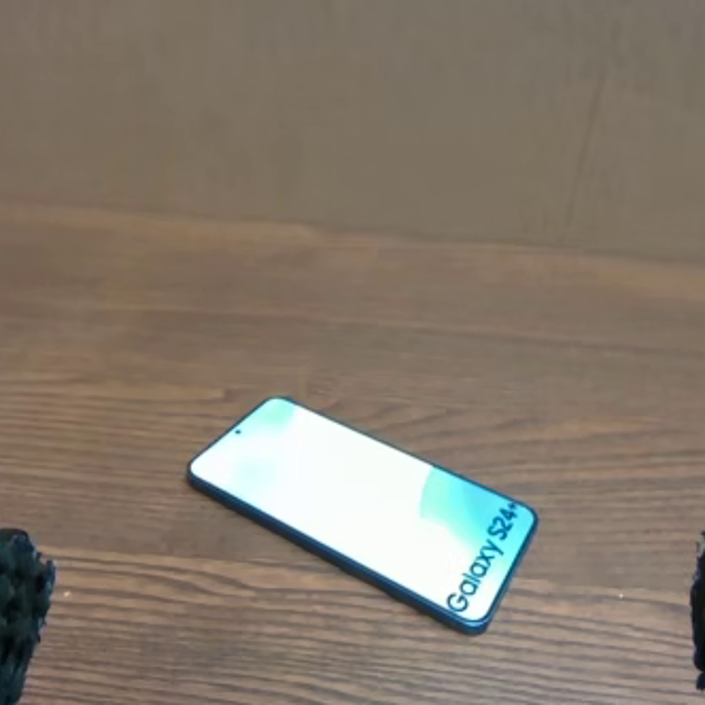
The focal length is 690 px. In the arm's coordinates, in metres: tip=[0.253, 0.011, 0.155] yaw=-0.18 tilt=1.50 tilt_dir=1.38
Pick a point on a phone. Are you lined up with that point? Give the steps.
Phone: at (423, 531)
Going straight down, the gripper lands: below the image
Offset right in the image ≈ 0.036 m
Offset up in the image ≈ 0.154 m
Image right, in the arm's axes = (cos(yaw), sin(yaw)) = (cos(-0.18), sin(-0.18)) = (0.984, -0.179)
Image up, in the arm's axes = (-sin(yaw), cos(yaw)) = (0.179, 0.984)
Move = offset right × image right + offset up × image up = 0.036 × (0.984, -0.179) + 0.154 × (0.179, 0.984) = (0.063, 0.145) m
New position = tip + move = (0.253, 0.011) + (0.063, 0.145) = (0.316, 0.156) m
Length of the move = √(0.063² + 0.145²) = 0.158 m
Lined up (within 0.02 m)? 0.158 ≥ 0.02, so no
